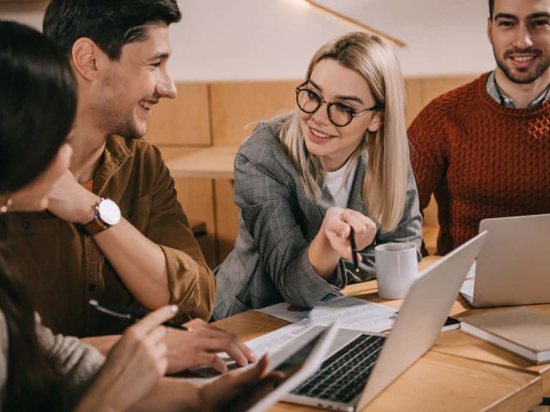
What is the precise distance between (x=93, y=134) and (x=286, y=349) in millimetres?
604

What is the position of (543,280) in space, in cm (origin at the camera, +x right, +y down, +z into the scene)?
(55, 15, 141)

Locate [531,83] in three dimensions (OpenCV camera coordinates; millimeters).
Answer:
(776, -371, 2070)

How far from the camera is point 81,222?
4.27ft

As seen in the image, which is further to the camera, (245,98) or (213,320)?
(245,98)

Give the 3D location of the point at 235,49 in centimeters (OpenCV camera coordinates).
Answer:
(-21, -83, 365)

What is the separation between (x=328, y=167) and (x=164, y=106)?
193cm

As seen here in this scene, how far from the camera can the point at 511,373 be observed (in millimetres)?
1097

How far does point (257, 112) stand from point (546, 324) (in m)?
2.29

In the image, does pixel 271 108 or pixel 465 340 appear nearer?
pixel 465 340

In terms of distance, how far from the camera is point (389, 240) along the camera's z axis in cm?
179

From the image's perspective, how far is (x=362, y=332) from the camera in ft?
4.03

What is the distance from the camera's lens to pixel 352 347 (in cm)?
116

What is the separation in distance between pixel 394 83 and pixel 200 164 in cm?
152

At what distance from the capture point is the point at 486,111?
2119mm

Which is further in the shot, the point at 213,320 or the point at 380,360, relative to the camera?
the point at 213,320

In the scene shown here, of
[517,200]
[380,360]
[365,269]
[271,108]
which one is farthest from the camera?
[271,108]

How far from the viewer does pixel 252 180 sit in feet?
5.44

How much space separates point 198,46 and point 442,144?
193cm

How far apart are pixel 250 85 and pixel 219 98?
7.3 inches

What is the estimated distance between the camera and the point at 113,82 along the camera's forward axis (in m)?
1.37

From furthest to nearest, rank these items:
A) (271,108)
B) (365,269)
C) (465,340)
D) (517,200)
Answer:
(271,108) > (517,200) > (365,269) > (465,340)

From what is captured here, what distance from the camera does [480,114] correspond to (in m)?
2.13
